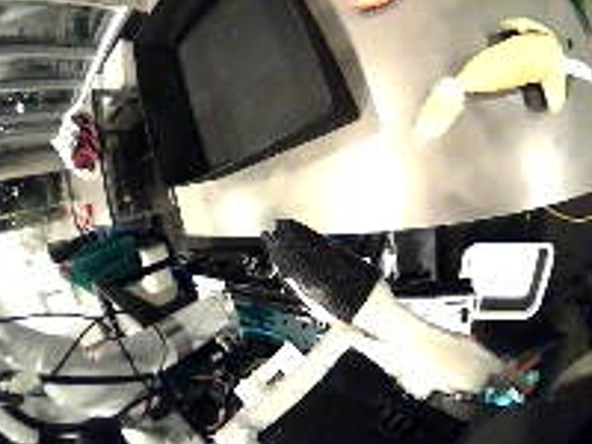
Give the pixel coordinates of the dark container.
(253,69)
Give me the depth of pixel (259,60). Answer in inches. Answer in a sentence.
The camera is 13.7 in from pixel (259,60).
